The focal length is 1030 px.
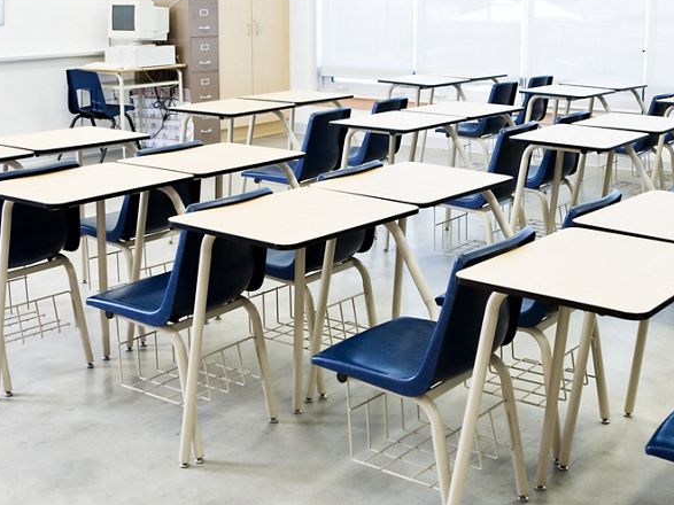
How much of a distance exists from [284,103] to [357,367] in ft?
13.8

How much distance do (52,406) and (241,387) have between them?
0.67 meters

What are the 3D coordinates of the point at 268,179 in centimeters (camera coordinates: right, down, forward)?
(-42, -44, 628)

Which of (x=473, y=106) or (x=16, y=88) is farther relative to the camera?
(x=16, y=88)

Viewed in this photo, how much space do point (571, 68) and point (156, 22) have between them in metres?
3.79

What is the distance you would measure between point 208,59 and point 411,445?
708cm

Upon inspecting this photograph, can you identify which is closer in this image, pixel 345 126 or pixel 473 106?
pixel 345 126

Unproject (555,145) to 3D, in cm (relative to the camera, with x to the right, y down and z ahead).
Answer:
(108, -53, 500)

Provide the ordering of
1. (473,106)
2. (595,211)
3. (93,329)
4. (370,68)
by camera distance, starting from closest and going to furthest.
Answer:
1. (595,211)
2. (93,329)
3. (473,106)
4. (370,68)

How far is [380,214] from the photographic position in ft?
10.8

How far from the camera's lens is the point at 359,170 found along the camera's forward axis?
3998mm

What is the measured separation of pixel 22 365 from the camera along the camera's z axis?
164 inches

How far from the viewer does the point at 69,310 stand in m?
4.85

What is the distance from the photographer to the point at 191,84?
9.73 m

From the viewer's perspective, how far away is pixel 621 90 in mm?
7601

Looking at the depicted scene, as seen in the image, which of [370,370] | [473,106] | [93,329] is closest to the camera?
[370,370]

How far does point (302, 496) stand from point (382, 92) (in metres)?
7.92

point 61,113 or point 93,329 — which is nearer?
point 93,329

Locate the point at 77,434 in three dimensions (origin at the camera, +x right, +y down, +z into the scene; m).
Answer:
(-0.86, 0.61, 3.51)

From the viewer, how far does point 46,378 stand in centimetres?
402

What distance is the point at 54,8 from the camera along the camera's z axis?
29.9 feet

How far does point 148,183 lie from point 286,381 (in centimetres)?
91

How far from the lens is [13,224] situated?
3879 mm
